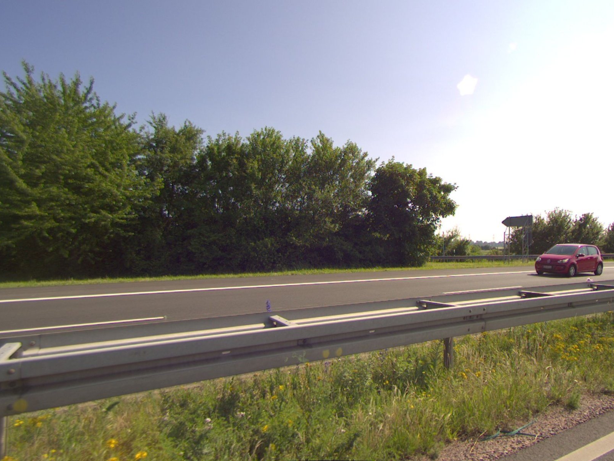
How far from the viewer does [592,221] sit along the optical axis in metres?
42.4

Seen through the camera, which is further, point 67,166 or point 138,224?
point 138,224

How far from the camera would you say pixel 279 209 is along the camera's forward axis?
69.7 feet

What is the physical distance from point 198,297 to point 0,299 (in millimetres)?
4461

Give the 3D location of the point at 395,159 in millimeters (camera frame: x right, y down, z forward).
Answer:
(5360, -4158, 22629)

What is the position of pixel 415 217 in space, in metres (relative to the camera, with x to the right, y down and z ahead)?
(6.84, -0.78, 23.29)

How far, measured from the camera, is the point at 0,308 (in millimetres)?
8547

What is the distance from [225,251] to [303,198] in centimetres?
556

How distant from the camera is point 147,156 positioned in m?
24.5

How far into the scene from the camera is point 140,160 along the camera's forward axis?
23.5 metres

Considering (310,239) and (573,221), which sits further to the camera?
(573,221)

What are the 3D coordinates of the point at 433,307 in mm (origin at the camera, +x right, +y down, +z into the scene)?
(1458, 857, 4249)

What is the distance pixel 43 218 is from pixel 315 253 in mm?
13865

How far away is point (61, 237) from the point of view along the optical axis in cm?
2124

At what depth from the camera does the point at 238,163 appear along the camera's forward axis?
23.5 m

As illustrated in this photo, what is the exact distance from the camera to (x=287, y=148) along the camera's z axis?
2287 centimetres

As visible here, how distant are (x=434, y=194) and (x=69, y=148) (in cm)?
1959

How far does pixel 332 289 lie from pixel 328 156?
485 inches

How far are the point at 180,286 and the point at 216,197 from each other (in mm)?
11510

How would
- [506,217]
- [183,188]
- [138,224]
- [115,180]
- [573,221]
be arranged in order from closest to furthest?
[115,180], [138,224], [183,188], [506,217], [573,221]

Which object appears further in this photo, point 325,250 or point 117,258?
point 117,258

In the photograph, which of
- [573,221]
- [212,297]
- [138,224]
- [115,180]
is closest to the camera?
[212,297]

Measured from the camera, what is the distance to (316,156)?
862 inches
